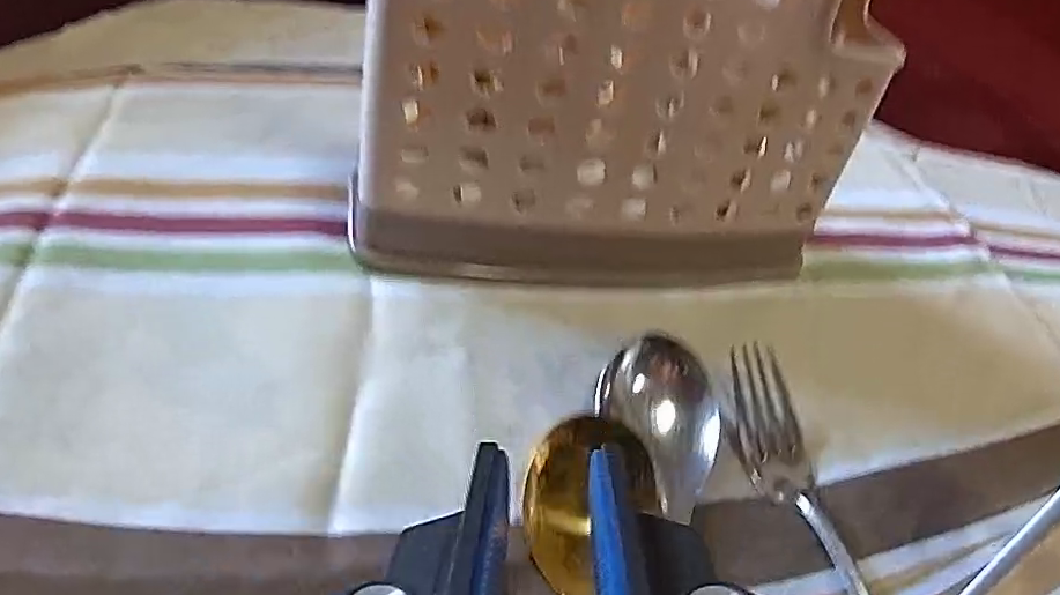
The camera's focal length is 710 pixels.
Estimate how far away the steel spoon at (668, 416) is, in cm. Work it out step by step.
Real size ≈ 4.6 cm
Endpoints: (625, 348), (707, 476)
Apparent size = sqrt((707 - 625)^2 + (476 - 348)^2) = 152 px
Depth = focal length * real size / apparent size = 710 * 4.6 / 152 = 21.5 cm
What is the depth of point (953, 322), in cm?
29.6
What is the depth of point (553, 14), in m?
0.189
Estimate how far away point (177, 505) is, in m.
0.165
